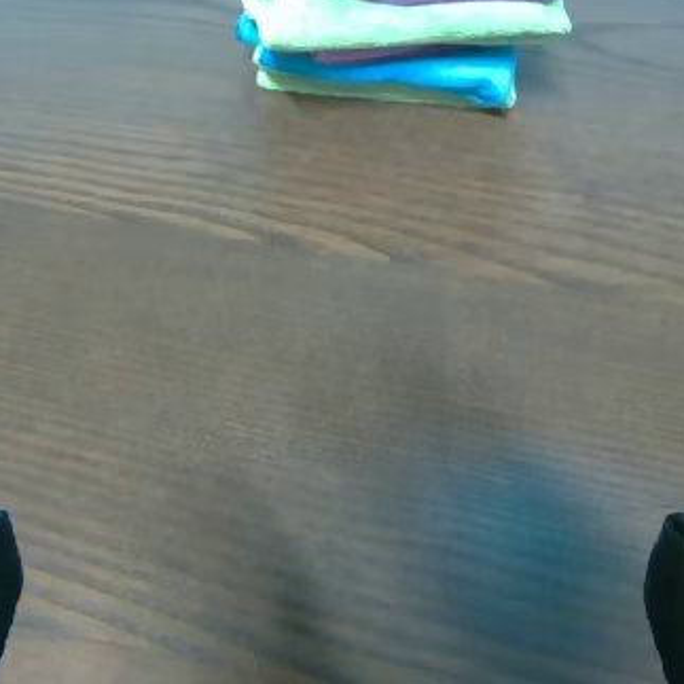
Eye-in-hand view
**Question:** From the jaws, how far left or right is the cloth near (314,18)? Tell me briefly.
**Answer:** Best guess: 0.007 m left.

**Question:** What distance separates the cloth near (314,18) from the camera? Tell me briefly.
**Answer:** It's about 0.345 m away.

**Question:** How much do I need to move up or down, in my own frame, to center the gripper on the cloth near (314,18)? Tell me briefly.
**Answer:** That's 0.050 m up, gripper frame.

